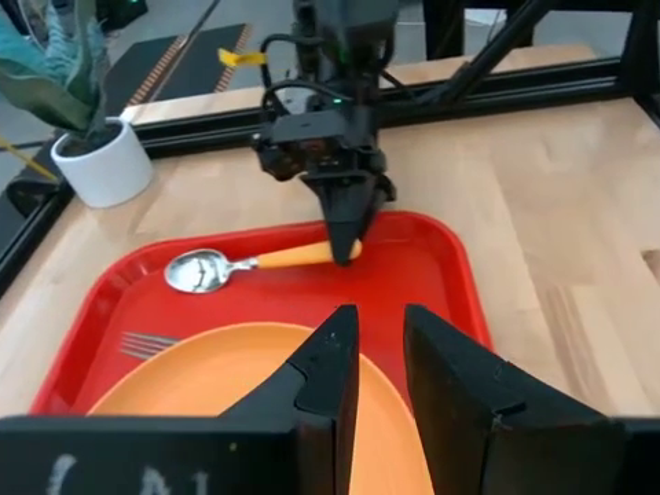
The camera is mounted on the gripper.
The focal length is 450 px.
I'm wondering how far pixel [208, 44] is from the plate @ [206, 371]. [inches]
133.6
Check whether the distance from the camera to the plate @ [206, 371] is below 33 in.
yes
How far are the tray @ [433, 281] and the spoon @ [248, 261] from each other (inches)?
7.0
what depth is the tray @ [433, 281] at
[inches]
15.2
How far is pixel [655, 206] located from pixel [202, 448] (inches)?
18.9
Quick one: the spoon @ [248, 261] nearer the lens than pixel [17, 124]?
yes
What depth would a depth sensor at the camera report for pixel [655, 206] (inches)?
15.7
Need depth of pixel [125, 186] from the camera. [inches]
22.0
